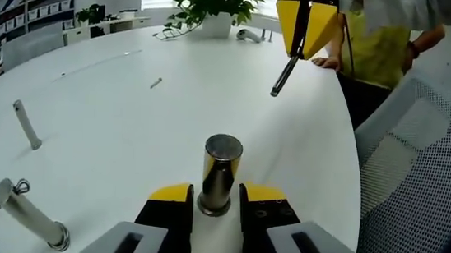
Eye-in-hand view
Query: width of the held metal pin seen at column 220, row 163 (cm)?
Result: 1.8cm
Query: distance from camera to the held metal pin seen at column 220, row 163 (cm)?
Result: 8.5cm
